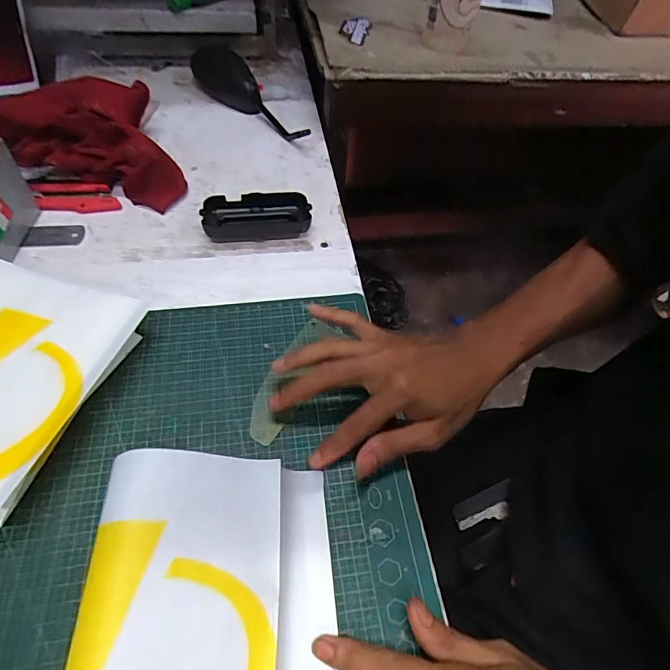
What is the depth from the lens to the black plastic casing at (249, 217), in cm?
49.2
